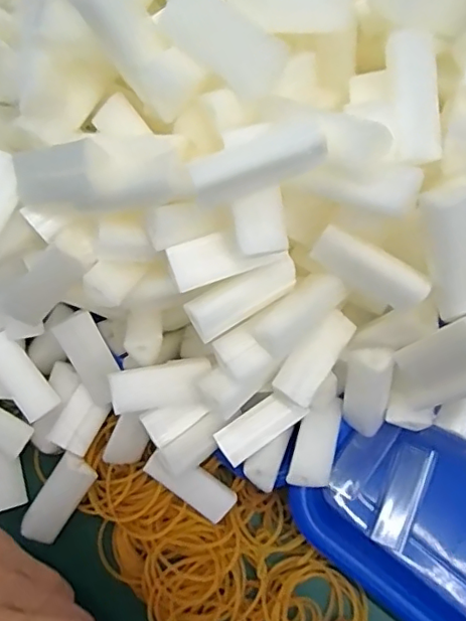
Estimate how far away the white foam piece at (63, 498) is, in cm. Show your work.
Opposite edges: (83, 459), (30, 541)
Real size ≈ 4.9 cm
Size in pixels = √((83 - 30)² + (541 - 459)²) = 98 px
Focal length ≈ 570 px
Depth = focal length × real size / size in pixels = 570 × 4.9 / 98 = 28.5 cm
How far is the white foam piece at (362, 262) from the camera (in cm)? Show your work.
Opposite edges: (316, 239), (421, 302)
Real size ≈ 4.7 cm
Size in pixels = √((421 - 316)² + (302 - 239)²) = 122 px
Depth = focal length × real size / size in pixels = 570 × 4.7 / 122 = 22.0 cm
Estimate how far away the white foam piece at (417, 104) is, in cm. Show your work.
Opposite edges: (409, 28), (418, 164)
Real size ≈ 4.8 cm
Size in pixels = √((418 - 409)² + (164 - 28)²) = 136 px
Depth = focal length × real size / size in pixels = 570 × 4.8 / 136 = 20.1 cm
